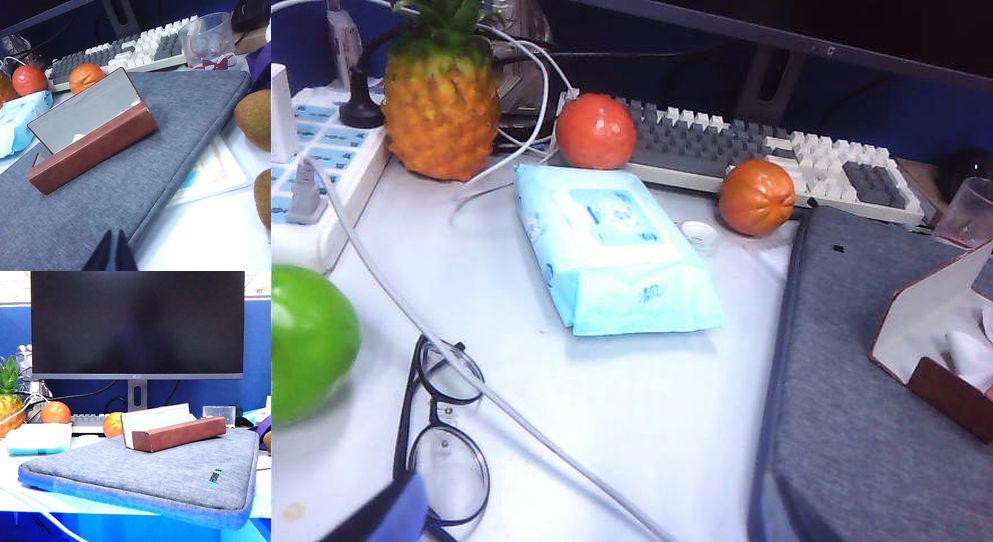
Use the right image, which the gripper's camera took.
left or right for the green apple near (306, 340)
That's left.

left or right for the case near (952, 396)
That's right.

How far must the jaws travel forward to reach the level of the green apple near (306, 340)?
Approximately 12.9 cm.

